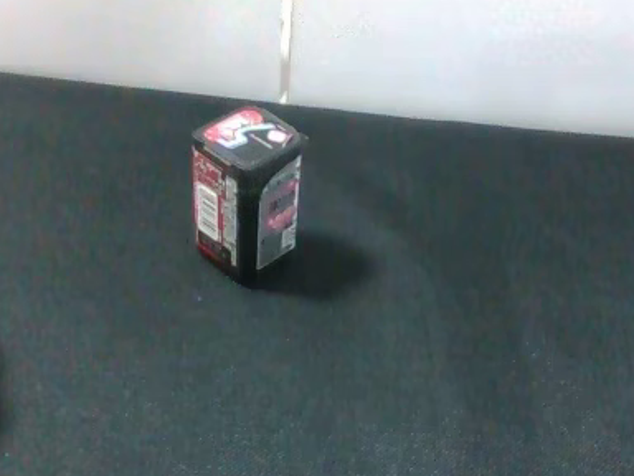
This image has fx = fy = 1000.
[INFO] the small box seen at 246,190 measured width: 5cm
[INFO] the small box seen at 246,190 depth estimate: 49cm
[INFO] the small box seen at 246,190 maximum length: 9cm
